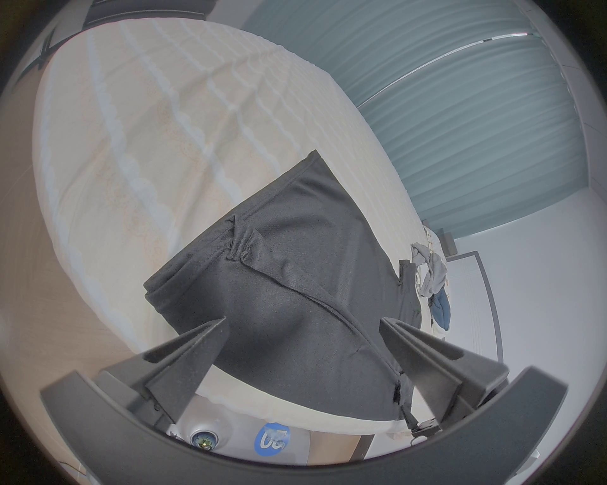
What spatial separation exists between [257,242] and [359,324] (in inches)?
7.22

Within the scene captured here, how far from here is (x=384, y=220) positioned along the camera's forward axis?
1.471 ft

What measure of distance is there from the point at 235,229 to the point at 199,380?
110mm

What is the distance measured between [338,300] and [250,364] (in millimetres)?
132

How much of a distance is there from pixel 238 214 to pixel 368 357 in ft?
0.883

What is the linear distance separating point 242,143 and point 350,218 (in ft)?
0.697

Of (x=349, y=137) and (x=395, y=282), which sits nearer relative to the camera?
(x=395, y=282)

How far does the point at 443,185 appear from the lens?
1.221 metres

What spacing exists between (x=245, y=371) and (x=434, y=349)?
0.132 metres

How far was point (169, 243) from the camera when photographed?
3.97 inches

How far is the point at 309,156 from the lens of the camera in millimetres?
252

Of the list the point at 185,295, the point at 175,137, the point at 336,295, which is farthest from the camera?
the point at 336,295

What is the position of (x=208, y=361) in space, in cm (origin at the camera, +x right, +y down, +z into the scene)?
(-4.9, 6.2, 6.6)

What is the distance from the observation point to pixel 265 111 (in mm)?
219

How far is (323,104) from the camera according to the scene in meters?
0.426

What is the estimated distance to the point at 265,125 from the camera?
21.0cm

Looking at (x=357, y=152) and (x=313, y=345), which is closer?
(x=313, y=345)

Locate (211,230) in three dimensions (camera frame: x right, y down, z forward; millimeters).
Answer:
(-74, -10, 123)

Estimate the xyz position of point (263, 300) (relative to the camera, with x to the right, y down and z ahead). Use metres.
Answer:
(-0.034, 0.050, 0.135)

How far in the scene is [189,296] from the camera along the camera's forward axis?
0.322 feet

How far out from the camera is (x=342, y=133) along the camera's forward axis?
441 mm

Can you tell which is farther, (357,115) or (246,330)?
(357,115)

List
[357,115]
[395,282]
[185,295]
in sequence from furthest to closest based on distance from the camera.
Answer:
1. [357,115]
2. [395,282]
3. [185,295]
